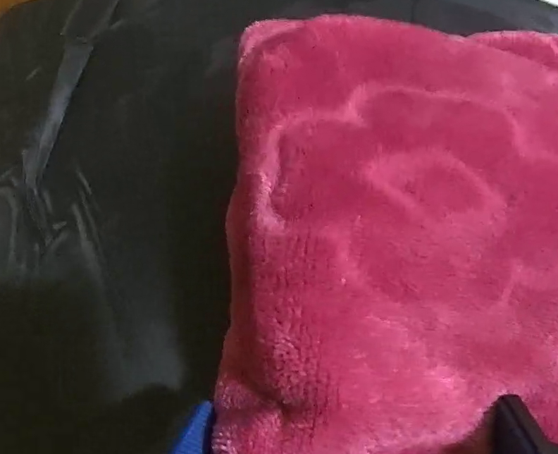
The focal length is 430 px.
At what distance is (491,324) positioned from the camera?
99mm

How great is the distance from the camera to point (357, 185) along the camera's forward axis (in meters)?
0.11

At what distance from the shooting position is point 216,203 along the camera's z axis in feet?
0.57

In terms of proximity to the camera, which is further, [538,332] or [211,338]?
[211,338]

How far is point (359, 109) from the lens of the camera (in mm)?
123

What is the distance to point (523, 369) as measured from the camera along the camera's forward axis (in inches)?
3.72

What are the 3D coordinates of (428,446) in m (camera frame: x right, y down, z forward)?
(0.034, 0.051, 0.087)

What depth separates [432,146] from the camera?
0.381 ft

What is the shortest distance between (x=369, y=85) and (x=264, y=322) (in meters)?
0.08

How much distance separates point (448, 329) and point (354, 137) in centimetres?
5.8

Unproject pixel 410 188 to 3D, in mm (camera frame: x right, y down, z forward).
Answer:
(34, -11, 111)

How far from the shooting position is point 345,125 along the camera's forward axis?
0.395 feet

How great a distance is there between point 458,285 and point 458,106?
56 mm

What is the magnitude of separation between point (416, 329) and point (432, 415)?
0.070 ft

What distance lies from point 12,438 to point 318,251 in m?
0.15

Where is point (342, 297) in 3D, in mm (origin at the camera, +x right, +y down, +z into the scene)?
(15, 16, 100)

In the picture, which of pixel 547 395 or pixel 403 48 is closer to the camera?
pixel 547 395

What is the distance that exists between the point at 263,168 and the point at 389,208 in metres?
0.04

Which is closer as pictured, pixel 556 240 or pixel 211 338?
pixel 556 240

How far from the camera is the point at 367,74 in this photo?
0.13 metres

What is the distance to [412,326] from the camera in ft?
0.32
